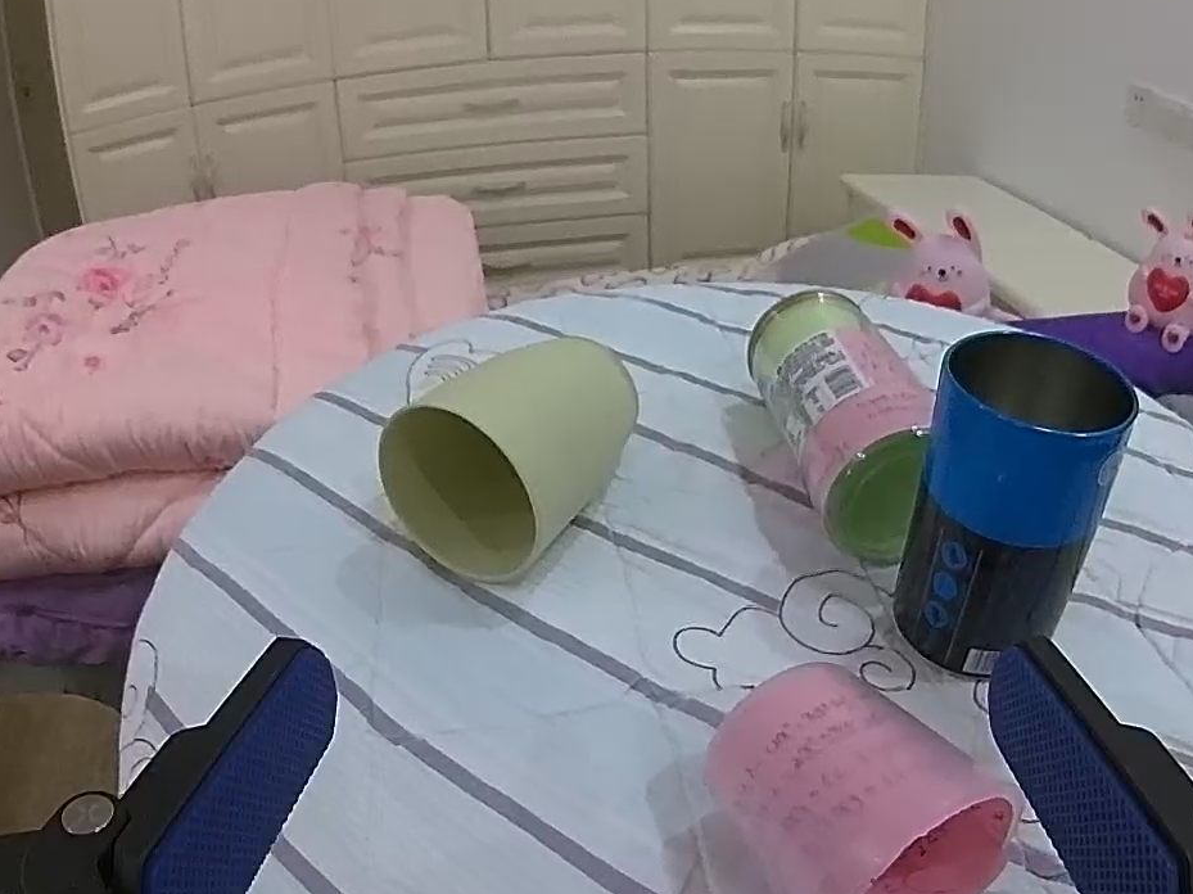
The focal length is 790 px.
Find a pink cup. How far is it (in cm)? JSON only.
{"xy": [877, 831], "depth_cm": 15.6}
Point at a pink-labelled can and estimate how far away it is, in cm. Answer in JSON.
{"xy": [849, 402], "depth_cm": 31.0}
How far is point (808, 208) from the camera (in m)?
2.190
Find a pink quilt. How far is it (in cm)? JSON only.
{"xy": [57, 425], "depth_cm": 69.5}
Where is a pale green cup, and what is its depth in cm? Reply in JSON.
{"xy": [506, 432], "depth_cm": 28.2}
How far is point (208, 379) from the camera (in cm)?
79.3
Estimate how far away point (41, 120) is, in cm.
250.2
